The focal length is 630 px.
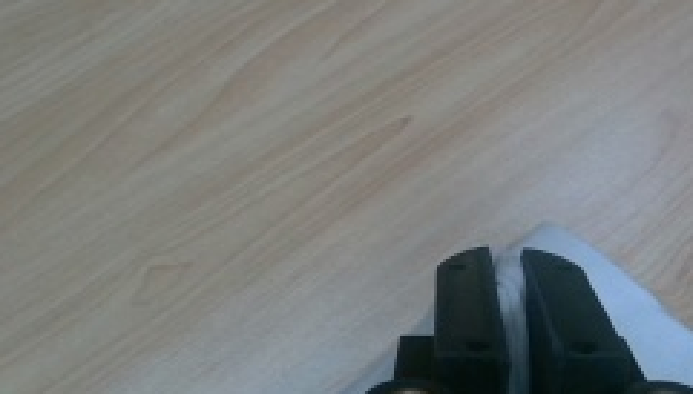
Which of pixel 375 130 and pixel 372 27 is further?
pixel 372 27

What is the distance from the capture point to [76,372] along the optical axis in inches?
8.09

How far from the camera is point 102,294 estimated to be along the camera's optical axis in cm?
21.9

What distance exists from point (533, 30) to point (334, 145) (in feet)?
0.297

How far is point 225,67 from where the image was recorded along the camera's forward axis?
0.263 meters

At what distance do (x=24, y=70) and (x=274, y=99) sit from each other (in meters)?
0.111

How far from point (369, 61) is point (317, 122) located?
3.4 cm

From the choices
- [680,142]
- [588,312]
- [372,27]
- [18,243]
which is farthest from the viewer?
[372,27]

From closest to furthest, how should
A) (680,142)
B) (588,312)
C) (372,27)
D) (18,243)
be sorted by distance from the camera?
(588,312)
(680,142)
(18,243)
(372,27)

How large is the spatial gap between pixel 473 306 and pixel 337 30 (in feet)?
0.641

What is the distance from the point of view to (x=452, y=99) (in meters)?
0.232

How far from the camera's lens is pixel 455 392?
74 millimetres

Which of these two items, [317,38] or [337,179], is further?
[317,38]

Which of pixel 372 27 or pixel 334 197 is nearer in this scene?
pixel 334 197

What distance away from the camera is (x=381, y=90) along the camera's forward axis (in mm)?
241

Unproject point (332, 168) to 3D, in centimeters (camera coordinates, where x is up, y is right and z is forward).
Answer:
(1.0, -0.4, 22.6)

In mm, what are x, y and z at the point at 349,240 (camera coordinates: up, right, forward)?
(-15, 2, 210)

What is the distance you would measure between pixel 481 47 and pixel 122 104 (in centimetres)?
14.2

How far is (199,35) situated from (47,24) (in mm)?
72

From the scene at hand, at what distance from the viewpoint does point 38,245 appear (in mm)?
235

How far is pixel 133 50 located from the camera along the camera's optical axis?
10.97 inches

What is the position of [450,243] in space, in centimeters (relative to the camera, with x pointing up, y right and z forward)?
(-1.5, 3.4, 20.1)

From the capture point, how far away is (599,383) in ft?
0.228
